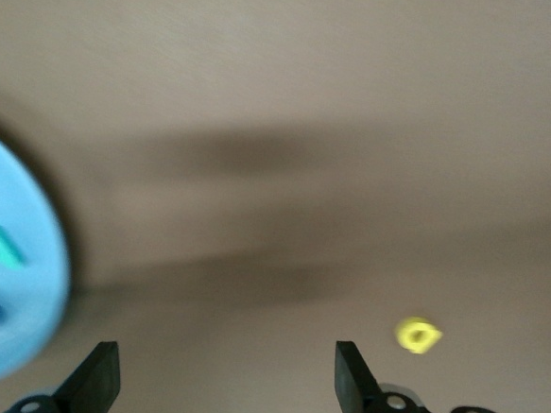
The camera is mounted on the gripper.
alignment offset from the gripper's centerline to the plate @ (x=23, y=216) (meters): left by 0.130 / up by 0.053
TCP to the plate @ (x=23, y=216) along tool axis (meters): 0.064
